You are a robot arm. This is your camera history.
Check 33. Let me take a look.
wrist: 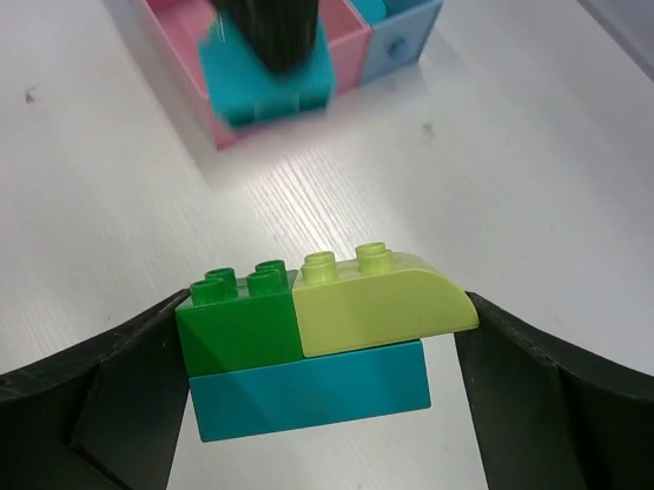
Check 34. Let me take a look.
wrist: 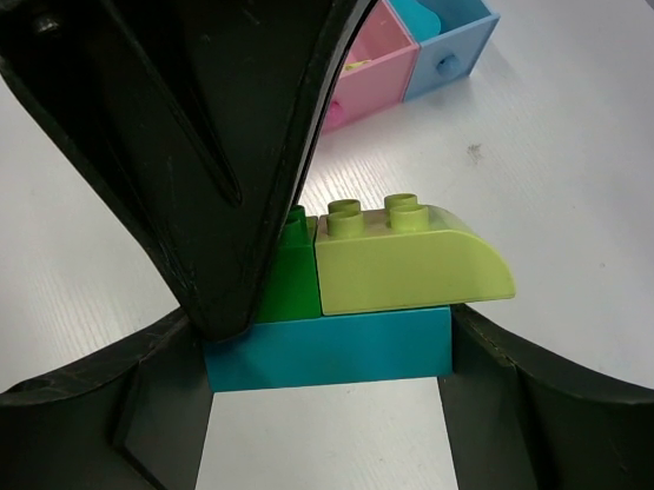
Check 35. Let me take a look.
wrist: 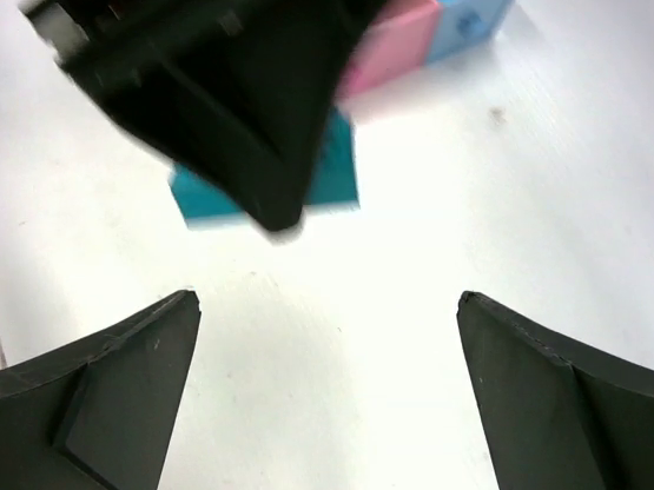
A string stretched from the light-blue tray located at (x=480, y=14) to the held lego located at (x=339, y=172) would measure 29 cm.
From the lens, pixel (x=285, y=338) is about 35 cm away.
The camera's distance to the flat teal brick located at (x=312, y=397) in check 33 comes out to 12 cm.
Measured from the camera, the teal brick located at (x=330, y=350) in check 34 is 12 cm away.
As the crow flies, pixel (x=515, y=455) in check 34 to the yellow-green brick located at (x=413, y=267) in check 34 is 5 cm.
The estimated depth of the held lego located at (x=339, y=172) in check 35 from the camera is 16 cm.
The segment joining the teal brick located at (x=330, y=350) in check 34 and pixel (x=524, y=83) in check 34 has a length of 40 cm.
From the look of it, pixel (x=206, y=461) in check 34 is 32 cm from the camera.
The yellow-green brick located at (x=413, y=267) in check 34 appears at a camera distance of 12 cm.
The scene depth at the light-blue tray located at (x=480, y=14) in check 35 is 37 cm.
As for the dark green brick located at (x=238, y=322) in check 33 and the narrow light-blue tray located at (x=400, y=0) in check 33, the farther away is the narrow light-blue tray.
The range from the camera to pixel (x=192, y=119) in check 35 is 13 cm.
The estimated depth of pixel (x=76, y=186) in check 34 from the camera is 38 cm.
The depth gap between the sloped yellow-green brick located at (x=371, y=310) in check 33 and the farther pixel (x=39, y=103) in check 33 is 28 cm.
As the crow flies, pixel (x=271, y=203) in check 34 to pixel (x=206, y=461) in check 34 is 29 cm.
